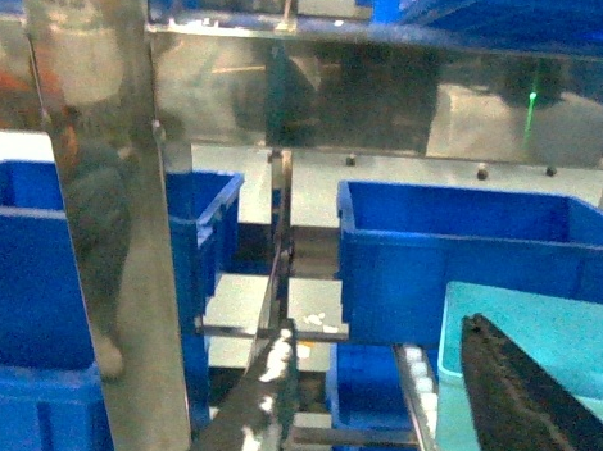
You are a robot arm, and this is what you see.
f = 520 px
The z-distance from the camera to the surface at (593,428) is 7 cm.
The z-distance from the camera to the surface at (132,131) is 17 cm.
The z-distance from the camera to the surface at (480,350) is 10 cm.
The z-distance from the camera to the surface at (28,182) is 107 cm.
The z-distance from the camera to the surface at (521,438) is 8 cm.
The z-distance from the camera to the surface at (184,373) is 23 cm.
